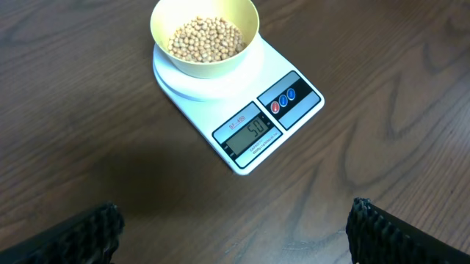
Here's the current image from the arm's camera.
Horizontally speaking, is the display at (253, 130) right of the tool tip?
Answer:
yes
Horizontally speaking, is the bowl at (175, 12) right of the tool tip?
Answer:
no
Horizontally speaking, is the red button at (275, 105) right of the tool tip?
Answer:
yes
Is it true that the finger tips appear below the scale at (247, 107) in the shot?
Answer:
yes
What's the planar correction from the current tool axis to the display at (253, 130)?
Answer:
right 2.0 centimetres, down 5.0 centimetres
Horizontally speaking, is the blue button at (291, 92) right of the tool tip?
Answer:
yes
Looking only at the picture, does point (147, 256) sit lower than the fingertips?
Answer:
yes
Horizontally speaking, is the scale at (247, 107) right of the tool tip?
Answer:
yes
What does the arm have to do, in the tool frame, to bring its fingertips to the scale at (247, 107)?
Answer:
right 1.2 centimetres, down 2.8 centimetres, forward 20.2 centimetres
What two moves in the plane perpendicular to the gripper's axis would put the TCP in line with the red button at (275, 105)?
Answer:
right 4.7 centimetres, down 2.7 centimetres
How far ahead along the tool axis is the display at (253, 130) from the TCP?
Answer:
18.3 centimetres
